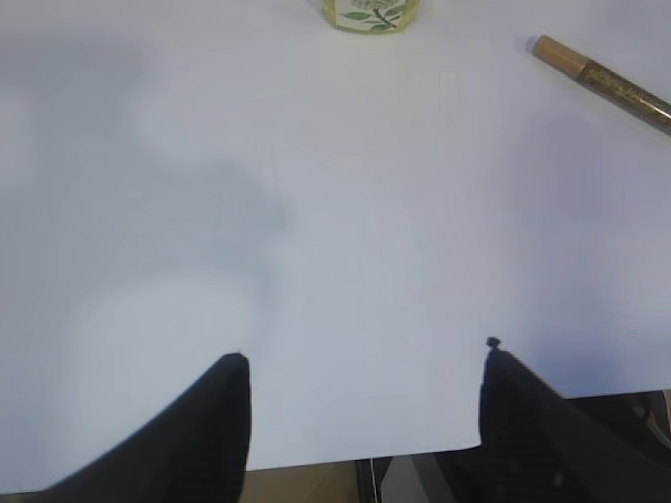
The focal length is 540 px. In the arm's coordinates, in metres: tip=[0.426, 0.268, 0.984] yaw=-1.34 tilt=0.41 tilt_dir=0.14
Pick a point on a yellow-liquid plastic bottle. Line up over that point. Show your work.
Yellow-liquid plastic bottle: at (388, 19)
Spot straight below the gripper: (346, 313)
Gap right in the picture ~ 0.022 m
Gap up in the picture ~ 0.177 m
Picture right, in the arm's axes = (cos(yaw), sin(yaw)) = (cos(-1.34), sin(-1.34)) = (0.229, -0.973)
Picture up, in the arm's axes = (-sin(yaw), cos(yaw)) = (0.973, 0.229)
Move = gap right * picture right + gap up * picture up = 0.022 * (0.229, -0.973) + 0.177 * (0.973, 0.229) = (0.177, 0.019) m
Goal = tip + move = (0.426, 0.268) + (0.177, 0.019) = (0.603, 0.287) m
Distance to move = sqrt(0.177**2 + 0.019**2) = 0.178 m
Lined up to begin with (within 0.02 m)? 0.178 >= 0.02, so no
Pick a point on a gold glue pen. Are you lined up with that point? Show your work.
Gold glue pen: at (590, 74)
Spot straight below the gripper: (346, 313)
Gap right in the picture ~ 0.149 m
Gap up in the picture ~ 0.151 m
Picture right, in the arm's axes = (cos(yaw), sin(yaw)) = (cos(-1.34), sin(-1.34)) = (0.229, -0.973)
Picture up, in the arm's axes = (-sin(yaw), cos(yaw)) = (0.973, 0.229)
Move = gap right * picture right + gap up * picture up = 0.149 * (0.229, -0.973) + 0.151 * (0.973, 0.229) = (0.181, -0.110) m
Goal = tip + move = (0.426, 0.268) + (0.181, -0.110) = (0.607, 0.158) m
Distance to move = sqrt(0.181**2 + (-0.110)**2) = 0.212 m
Lined up (within 0.02 m)? 0.212 >= 0.02, so no
